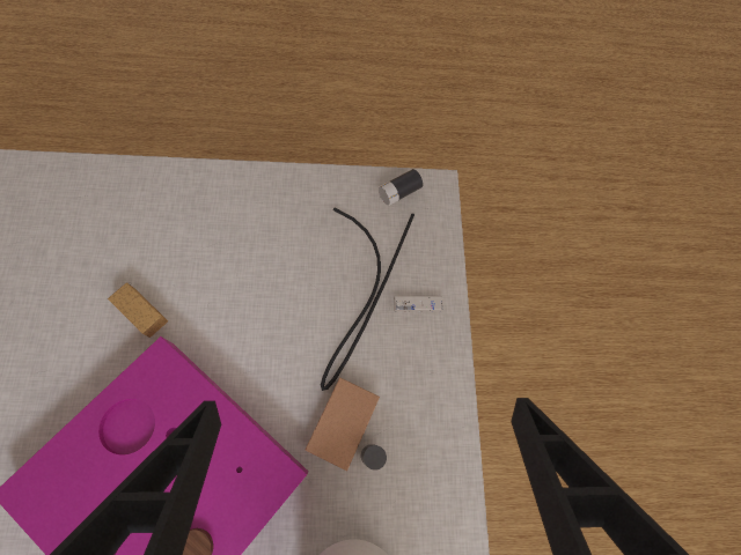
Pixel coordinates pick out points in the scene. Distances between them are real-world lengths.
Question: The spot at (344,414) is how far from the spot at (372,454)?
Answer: 4.8 cm.

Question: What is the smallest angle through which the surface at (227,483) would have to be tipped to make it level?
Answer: 0°.

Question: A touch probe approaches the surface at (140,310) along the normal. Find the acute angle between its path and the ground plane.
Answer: 90°.

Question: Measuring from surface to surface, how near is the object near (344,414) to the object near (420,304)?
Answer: 9.6 cm.

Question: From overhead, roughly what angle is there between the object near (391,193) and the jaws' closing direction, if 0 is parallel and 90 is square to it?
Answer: 32°.

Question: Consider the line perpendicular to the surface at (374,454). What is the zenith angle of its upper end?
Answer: 0°.

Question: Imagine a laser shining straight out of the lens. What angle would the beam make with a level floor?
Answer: 70°.

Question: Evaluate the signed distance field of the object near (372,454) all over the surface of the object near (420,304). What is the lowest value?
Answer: 14.5 cm.

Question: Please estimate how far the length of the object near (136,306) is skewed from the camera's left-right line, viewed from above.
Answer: 41°.

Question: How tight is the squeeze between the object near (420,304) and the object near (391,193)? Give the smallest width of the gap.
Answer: 11.5 cm.

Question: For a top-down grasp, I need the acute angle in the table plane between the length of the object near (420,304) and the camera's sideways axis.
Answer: 1°.

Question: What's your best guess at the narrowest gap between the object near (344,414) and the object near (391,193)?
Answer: 21.6 cm.

